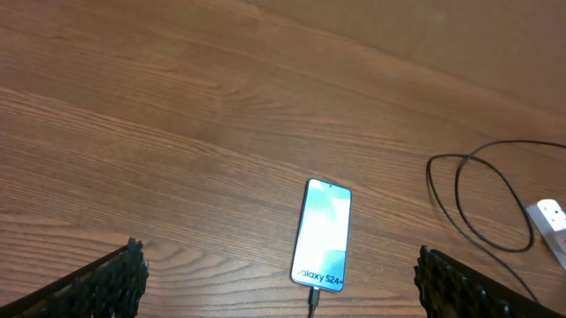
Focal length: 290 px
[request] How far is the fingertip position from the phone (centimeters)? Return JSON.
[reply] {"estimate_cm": 33.4}
